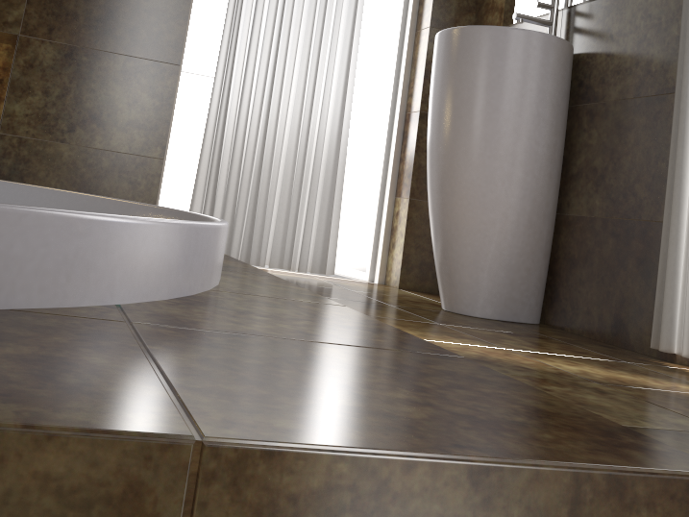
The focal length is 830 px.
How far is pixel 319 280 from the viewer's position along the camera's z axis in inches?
127

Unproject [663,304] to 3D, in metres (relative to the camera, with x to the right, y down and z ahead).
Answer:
(0.81, 0.10, 2.25)

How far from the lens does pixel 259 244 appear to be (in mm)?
3132

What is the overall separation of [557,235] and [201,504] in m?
2.49

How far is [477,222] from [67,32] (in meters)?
1.59

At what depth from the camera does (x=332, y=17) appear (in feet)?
10.5

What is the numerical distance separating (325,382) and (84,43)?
102 inches

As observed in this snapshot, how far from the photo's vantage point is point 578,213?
8.87ft

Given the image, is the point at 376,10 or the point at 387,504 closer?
the point at 387,504

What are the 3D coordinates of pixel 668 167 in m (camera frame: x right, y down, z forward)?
(0.86, -0.25, 2.27)

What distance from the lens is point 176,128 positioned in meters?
5.47

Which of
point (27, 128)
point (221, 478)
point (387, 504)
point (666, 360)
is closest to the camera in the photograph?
point (221, 478)

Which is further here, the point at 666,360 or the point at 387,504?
the point at 666,360

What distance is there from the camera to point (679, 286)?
2.24 m

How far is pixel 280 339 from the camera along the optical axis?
0.79 m

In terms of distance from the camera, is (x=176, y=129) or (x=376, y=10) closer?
(x=376, y=10)

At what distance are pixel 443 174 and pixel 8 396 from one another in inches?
90.7

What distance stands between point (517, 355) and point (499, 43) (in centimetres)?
105

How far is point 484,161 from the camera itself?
2592 millimetres

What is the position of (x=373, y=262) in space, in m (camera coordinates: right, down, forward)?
(0.12, 0.01, 3.58)

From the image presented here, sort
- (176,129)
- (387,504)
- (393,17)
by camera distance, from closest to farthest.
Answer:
(387,504) < (393,17) < (176,129)

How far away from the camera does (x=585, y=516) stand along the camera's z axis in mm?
520

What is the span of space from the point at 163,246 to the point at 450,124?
185 cm
